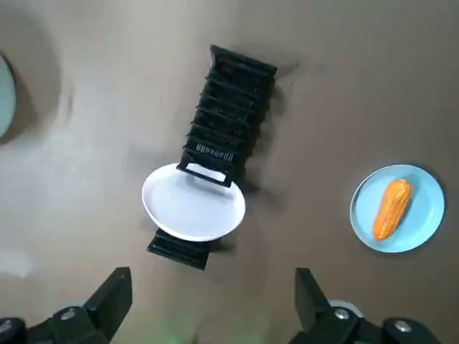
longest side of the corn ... 13.1 cm
